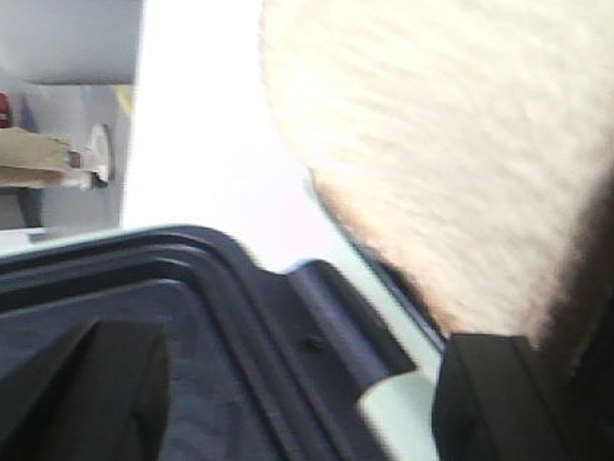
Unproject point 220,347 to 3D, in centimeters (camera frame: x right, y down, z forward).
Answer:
(-2.4, 3.3, 20.4)

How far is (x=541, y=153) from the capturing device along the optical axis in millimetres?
139

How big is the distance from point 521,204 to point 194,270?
0.374ft

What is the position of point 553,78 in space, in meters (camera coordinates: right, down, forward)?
(0.046, -0.028, 0.134)

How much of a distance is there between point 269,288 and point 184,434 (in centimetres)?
5.4

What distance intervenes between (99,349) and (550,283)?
8.7 centimetres

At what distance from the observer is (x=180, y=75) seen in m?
0.469

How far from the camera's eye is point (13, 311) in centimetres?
21.5

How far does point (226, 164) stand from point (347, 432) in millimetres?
257

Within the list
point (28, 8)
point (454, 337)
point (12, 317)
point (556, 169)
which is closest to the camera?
point (454, 337)

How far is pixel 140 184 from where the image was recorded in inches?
21.94

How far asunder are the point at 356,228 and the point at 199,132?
277 mm

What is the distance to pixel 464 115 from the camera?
153mm

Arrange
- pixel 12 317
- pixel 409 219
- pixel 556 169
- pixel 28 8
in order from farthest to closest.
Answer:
pixel 28 8
pixel 12 317
pixel 409 219
pixel 556 169

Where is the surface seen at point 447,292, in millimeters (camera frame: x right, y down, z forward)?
(32, 14, 166)

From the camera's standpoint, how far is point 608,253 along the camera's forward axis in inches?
5.27

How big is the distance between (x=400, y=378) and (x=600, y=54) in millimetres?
95

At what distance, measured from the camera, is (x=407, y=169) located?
0.171 metres

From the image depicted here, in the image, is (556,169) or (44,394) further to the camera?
(556,169)

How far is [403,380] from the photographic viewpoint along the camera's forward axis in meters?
0.186

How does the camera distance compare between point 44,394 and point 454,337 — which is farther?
point 454,337

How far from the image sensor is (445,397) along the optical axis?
11.3 cm
